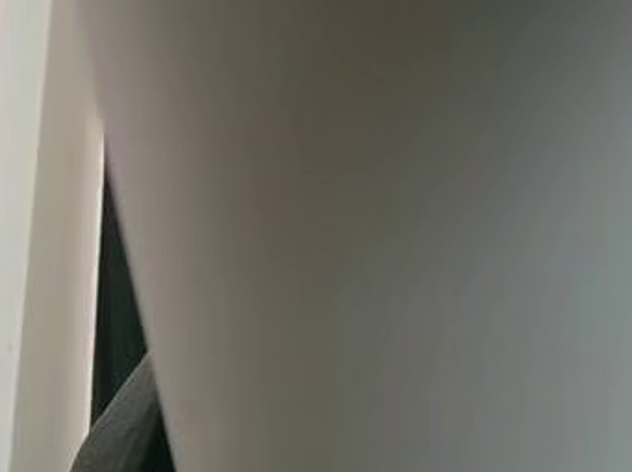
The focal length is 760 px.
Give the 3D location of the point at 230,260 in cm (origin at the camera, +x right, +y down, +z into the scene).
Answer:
(-0.7, 0.2, 6.0)

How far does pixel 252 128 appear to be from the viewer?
55 mm

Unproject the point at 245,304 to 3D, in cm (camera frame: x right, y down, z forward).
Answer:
(-0.6, 0.5, 6.1)

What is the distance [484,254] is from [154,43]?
0.03 meters

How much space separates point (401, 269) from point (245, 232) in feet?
0.04

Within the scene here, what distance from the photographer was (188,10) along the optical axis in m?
0.06

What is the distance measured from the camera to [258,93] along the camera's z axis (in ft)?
0.18

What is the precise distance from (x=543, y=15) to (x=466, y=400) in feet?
0.09

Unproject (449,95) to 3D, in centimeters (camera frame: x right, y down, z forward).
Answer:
(0.9, -0.9, 5.0)

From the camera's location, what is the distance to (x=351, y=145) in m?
0.05

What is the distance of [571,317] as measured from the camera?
54 mm

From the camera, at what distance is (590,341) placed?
0.06 metres

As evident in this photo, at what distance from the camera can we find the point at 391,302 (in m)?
0.06

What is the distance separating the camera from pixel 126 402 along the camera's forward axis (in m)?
0.07

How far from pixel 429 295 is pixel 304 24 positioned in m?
0.02

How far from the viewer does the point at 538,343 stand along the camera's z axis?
0.06 metres
